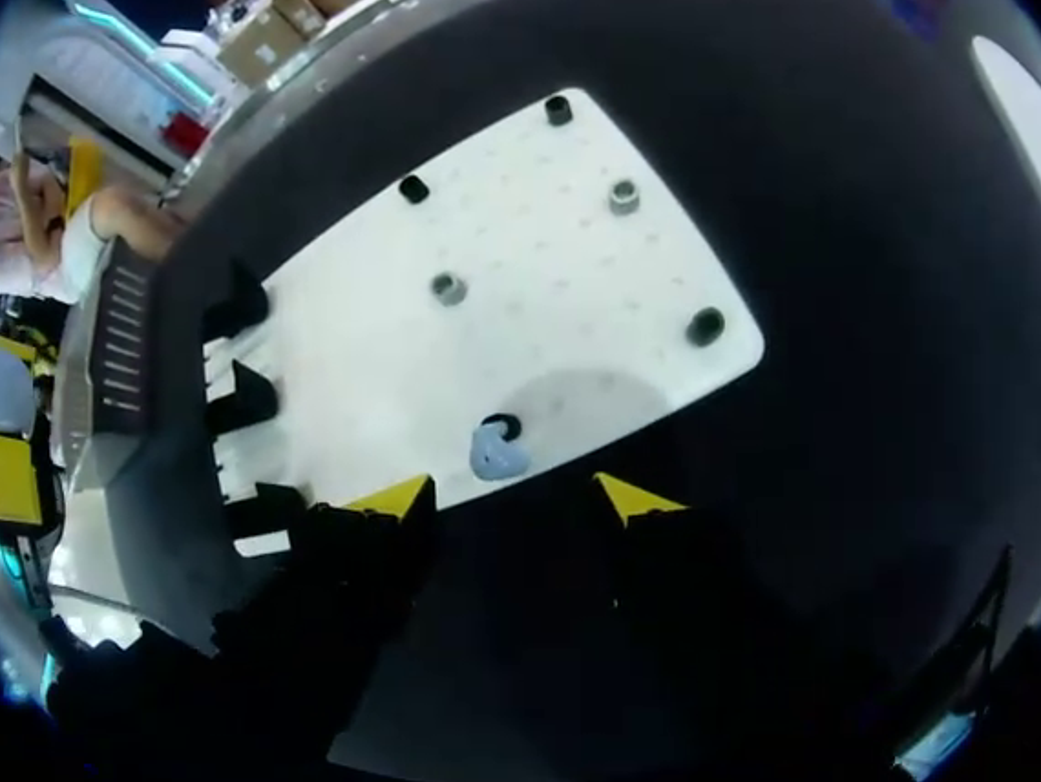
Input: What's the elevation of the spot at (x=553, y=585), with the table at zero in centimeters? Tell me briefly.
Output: Its height is 0.0cm.
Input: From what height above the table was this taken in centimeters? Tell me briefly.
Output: It's 13.9cm up.
